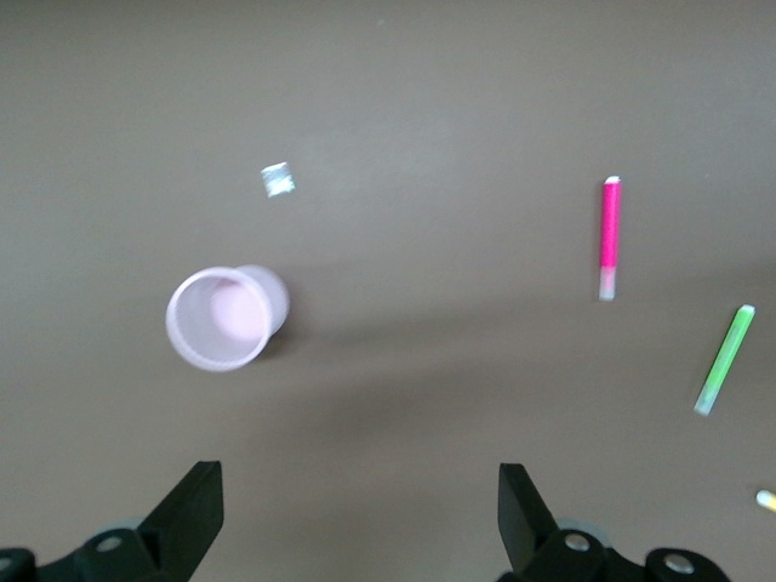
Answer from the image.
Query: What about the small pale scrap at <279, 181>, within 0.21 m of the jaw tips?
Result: no
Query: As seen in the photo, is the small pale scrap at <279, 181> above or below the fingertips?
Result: In the photo, the small pale scrap at <279, 181> is above the fingertips.
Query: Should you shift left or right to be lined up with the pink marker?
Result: From the hand's current position, the pink marker is to the right.
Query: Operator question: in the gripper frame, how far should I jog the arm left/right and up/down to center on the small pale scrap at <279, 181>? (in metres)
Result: Aligning the claw with the small pale scrap at <279, 181> in the gripper's own frame takes 0.106 m to the left and 0.152 m up.
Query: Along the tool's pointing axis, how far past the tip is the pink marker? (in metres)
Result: In the gripper's forward direction, the gap from the tips to the pink marker measures 0.343 m.
